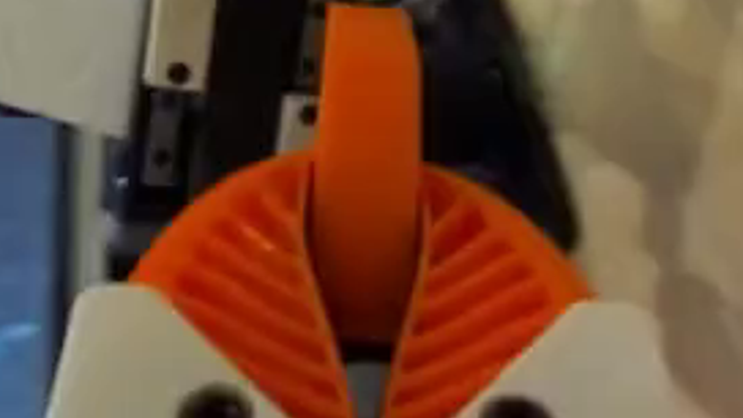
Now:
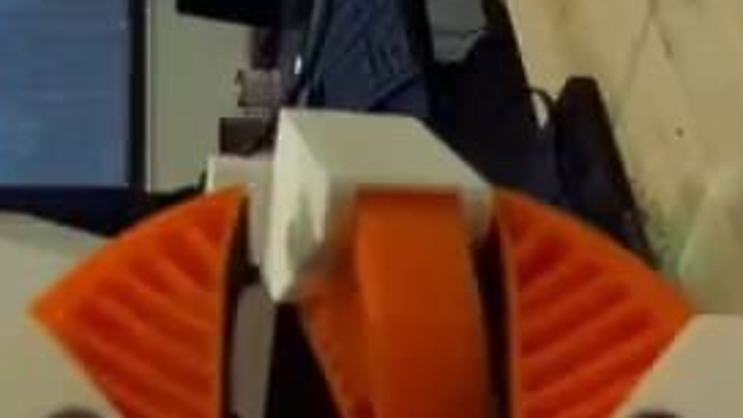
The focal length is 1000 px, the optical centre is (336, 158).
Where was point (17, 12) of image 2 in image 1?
out of view
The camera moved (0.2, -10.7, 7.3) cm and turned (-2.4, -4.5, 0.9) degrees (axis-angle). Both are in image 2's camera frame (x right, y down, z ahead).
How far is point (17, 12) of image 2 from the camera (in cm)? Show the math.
In image 1: out of view, so can't triangulate
Estimated depth ≈ 227.9 cm
